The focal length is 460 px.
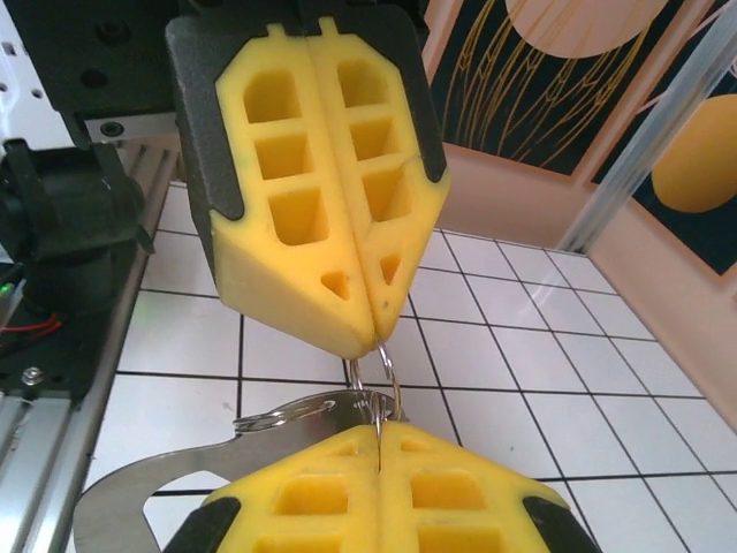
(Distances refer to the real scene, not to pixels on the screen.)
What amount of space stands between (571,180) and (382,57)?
2.615 feet

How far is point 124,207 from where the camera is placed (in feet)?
1.105

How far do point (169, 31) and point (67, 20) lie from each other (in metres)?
0.029

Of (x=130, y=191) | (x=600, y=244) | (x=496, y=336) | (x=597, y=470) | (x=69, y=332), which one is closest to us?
(x=130, y=191)

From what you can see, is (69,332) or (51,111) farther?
(69,332)

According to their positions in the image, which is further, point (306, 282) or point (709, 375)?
point (709, 375)

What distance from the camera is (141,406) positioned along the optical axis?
0.352 meters

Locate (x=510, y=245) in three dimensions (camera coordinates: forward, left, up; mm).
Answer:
(757, -237, 59)

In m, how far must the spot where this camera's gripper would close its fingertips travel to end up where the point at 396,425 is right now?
0.009

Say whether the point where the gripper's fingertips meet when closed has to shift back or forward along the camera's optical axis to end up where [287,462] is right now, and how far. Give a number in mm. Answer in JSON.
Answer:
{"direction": "back", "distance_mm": 19}

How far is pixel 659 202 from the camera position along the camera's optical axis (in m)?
0.743

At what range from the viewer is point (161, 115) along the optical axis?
125 mm

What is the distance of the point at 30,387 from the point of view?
0.329 meters

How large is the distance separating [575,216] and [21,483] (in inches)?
34.22

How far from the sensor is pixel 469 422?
0.443 m

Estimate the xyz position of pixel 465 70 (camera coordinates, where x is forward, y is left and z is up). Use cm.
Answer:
(64.2, -13.9, 29.8)

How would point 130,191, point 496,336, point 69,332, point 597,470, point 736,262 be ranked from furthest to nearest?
point 736,262, point 496,336, point 597,470, point 69,332, point 130,191

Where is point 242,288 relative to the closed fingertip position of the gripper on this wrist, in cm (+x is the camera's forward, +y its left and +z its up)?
(0.1, 2.8, 3.3)

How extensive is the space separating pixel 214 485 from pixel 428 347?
10.41 inches

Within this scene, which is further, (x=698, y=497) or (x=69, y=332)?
(x=698, y=497)

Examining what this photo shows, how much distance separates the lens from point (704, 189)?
2.221 ft

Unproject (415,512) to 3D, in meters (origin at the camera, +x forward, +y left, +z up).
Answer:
(0.060, -0.006, -0.031)

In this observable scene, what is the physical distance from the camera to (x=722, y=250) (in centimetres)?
64.2

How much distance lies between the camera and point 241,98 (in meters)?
0.083

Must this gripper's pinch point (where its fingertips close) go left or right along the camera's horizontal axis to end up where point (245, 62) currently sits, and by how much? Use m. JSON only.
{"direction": "left", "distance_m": 0.025}

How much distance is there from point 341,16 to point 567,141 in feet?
2.467
